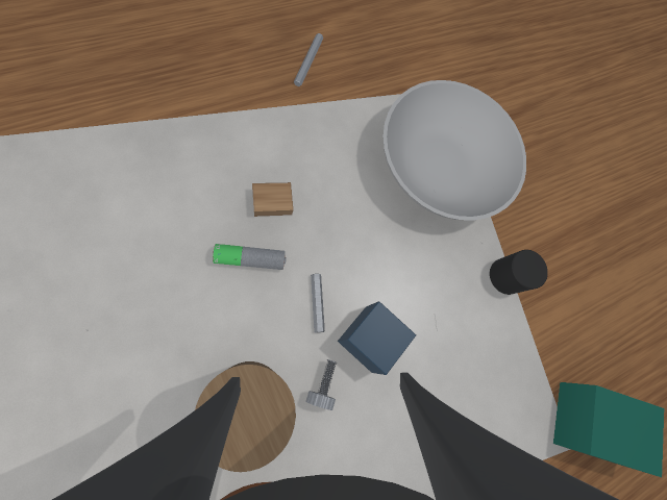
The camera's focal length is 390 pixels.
From the lens, the block at (272,199) is about twenty-nine centimetres away.
Along the camera's viewing axis, the bowl at (454,150) is thirty-five centimetres out.
The distance between the lens and the cylinder at (254,416) is nineteen centimetres.
Along the camera's viewing axis, the cube at (377,339) is twenty-six centimetres out.
